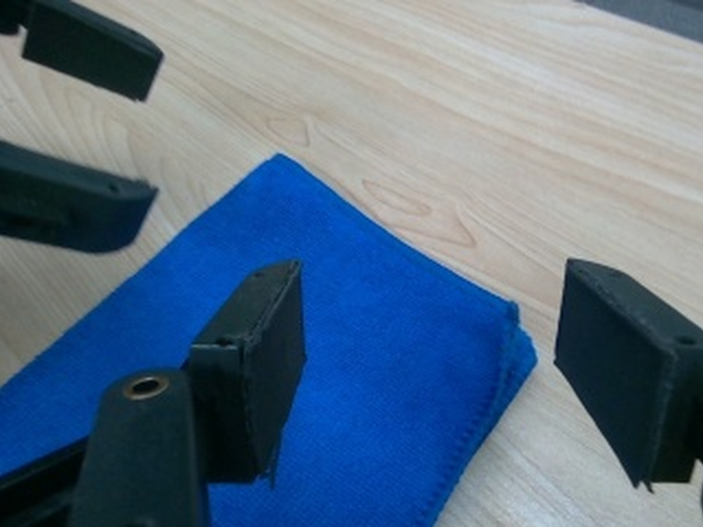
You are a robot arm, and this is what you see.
[INFO] depth to point 293,214: 8.2 inches
[INFO] point 618,367 range from camera: 3.1 inches
[INFO] point 543,240 depth estimate: 7.7 inches
